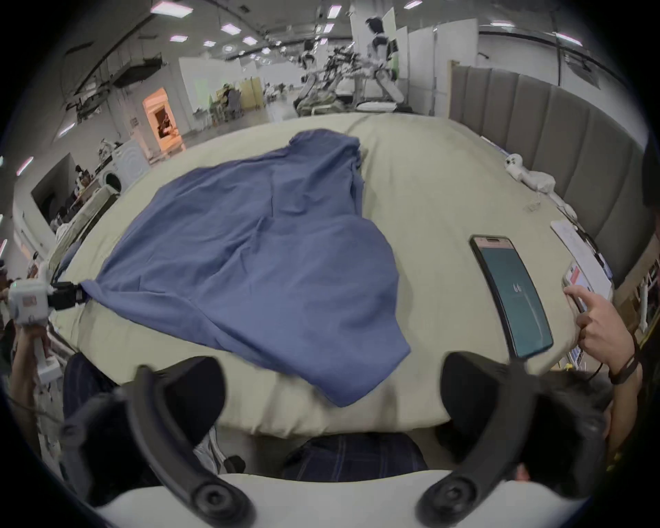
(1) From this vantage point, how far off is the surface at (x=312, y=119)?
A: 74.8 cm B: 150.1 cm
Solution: A: 74.8 cm
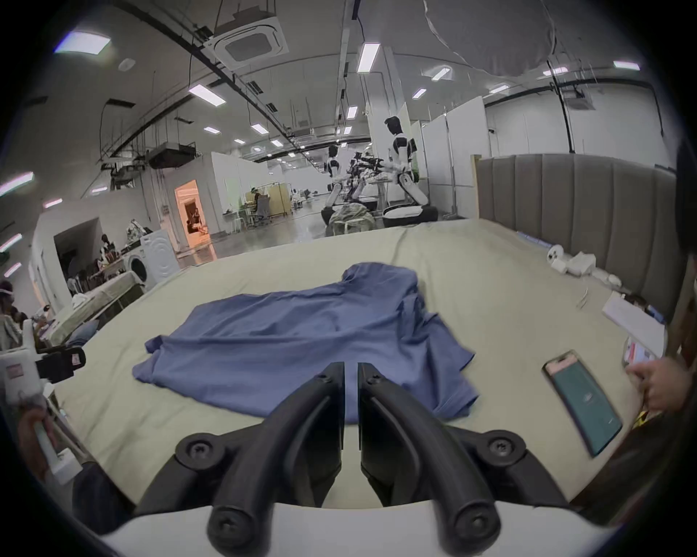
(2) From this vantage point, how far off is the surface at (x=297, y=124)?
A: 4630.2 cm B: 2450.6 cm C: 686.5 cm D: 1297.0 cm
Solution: C: 686.5 cm
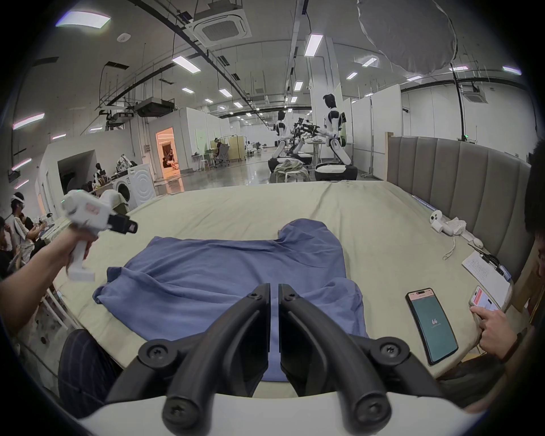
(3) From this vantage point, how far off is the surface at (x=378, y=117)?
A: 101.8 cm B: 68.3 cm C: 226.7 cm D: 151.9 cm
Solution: C: 226.7 cm
